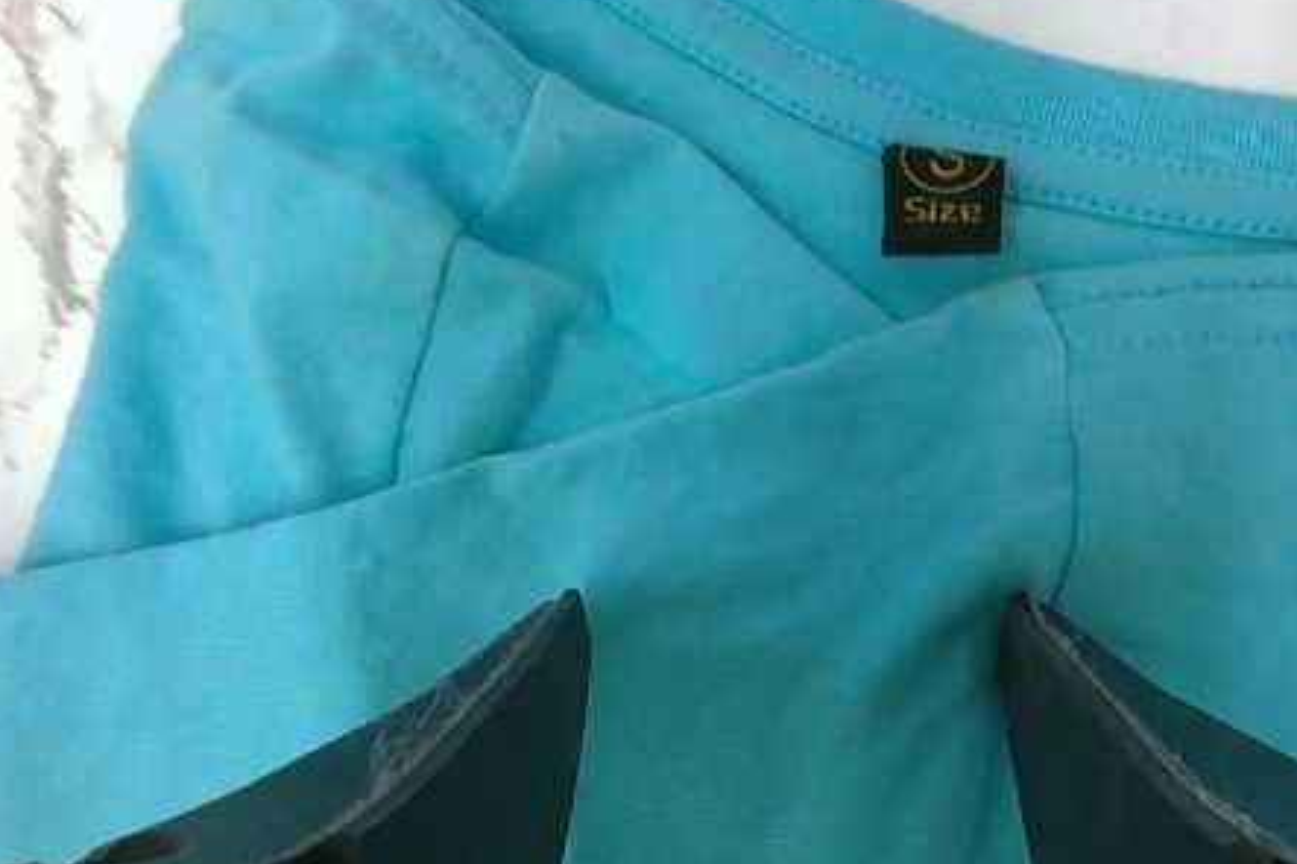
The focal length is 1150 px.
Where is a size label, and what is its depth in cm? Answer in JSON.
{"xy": [944, 200], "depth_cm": 15.8}
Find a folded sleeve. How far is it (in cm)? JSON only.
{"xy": [756, 505], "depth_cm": 15.2}
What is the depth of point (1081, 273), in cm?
15.5
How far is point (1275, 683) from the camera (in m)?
0.149
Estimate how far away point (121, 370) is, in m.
0.164
